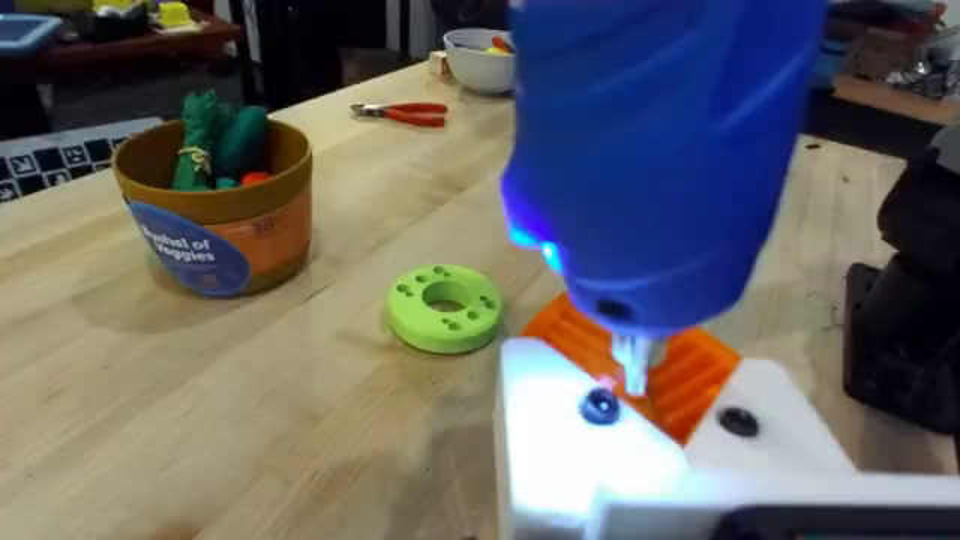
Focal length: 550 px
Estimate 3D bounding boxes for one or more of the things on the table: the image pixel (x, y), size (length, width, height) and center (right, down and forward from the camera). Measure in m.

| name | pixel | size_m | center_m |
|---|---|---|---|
| green plastic ring | [443, 308] | [0.082, 0.078, 0.022] | [-0.026, 0.033, 0.416] |

